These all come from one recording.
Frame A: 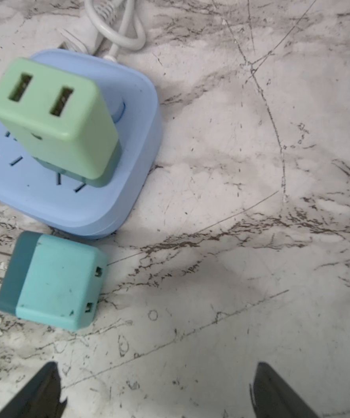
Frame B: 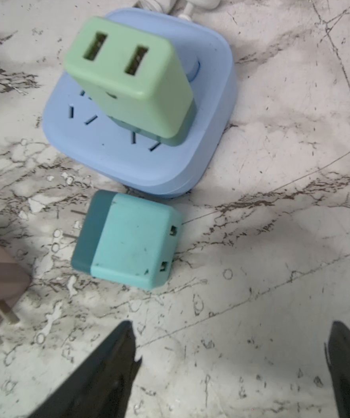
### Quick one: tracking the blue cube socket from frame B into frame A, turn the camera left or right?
Left

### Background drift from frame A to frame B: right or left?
Right

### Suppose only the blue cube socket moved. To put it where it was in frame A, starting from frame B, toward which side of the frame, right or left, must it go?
Left

